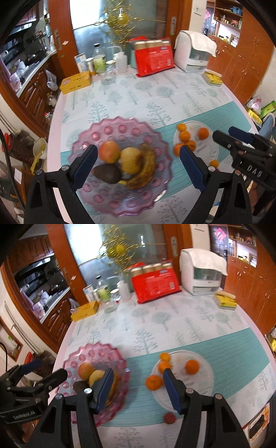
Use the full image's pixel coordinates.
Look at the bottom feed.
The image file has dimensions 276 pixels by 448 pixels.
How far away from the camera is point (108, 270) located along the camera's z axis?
0.577m

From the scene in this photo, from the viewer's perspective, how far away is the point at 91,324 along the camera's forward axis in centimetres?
53.8

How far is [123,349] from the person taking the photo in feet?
1.297

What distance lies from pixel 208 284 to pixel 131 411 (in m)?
0.726

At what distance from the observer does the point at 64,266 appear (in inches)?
17.55

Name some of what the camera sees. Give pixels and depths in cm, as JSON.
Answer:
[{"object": "small red round fruit", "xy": [170, 418], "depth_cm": 20.3}]

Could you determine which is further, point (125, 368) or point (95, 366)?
point (95, 366)

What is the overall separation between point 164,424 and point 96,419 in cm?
18.2

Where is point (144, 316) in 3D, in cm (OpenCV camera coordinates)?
(2.9, -12.5, 49.1)

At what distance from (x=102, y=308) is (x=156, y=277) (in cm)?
38.1

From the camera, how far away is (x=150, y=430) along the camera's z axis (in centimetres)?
21.0

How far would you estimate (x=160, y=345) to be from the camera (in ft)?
1.228

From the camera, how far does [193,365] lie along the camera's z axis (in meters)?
0.271

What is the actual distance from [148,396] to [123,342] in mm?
229

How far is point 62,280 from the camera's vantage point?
4.466 ft

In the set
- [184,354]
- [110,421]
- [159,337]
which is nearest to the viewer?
[110,421]

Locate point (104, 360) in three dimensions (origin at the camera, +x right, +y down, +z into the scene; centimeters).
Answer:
(-11.3, 5.9, 34.2)

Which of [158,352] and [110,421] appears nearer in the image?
[110,421]
